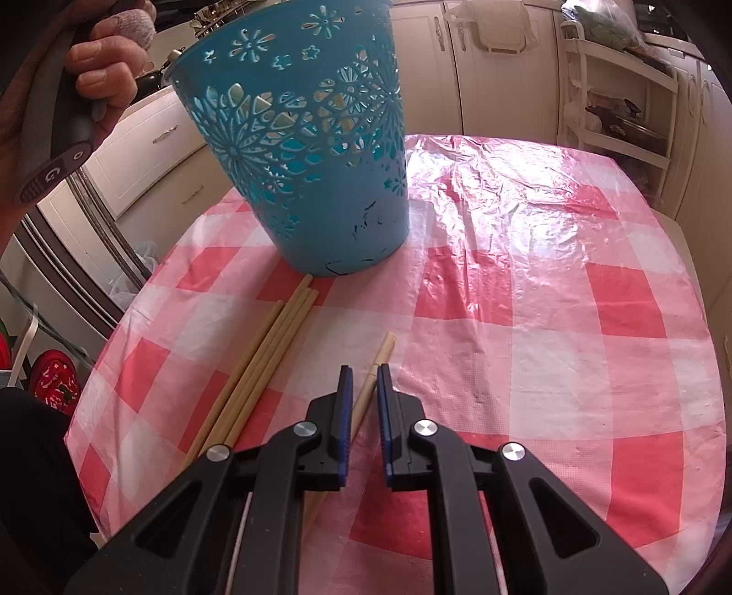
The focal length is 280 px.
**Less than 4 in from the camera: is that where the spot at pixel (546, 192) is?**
no

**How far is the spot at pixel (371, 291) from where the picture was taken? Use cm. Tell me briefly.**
The distance between the lens and the spot at pixel (371, 291) is 16.5 cm.

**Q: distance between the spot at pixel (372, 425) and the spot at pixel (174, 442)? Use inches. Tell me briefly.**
Between the spot at pixel (372, 425) and the spot at pixel (174, 442), the distance is 4.7 in.

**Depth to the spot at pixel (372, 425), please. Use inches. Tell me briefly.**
The range from the camera to the spot at pixel (372, 425) is 4.5 in.

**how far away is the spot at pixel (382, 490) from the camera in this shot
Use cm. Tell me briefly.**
The estimated depth of the spot at pixel (382, 490) from the camera is 9.6 cm.

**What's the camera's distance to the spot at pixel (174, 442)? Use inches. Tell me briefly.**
The range from the camera to the spot at pixel (174, 442) is 4.9 in.

